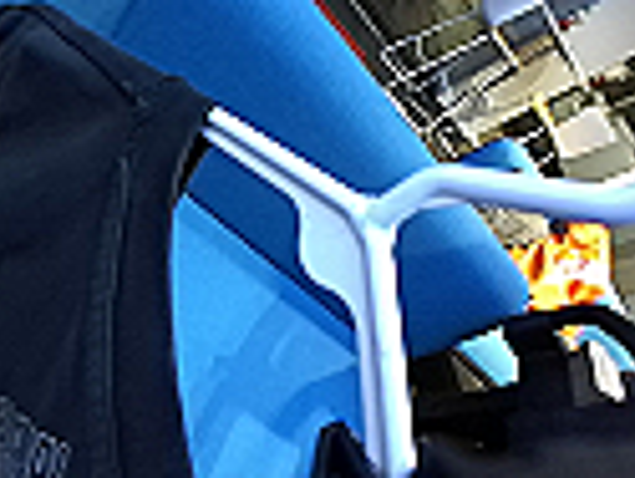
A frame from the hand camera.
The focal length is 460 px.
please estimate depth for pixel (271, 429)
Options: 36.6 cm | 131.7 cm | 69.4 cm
69.4 cm
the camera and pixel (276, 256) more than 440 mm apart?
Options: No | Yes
Yes
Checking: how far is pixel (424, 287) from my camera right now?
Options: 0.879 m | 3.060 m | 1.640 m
0.879 m
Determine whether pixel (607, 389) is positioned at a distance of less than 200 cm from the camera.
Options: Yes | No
Yes
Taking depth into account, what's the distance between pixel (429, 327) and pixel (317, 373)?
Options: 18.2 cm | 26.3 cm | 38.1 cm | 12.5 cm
26.3 cm
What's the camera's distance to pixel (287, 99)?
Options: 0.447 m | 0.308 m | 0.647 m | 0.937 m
0.647 m
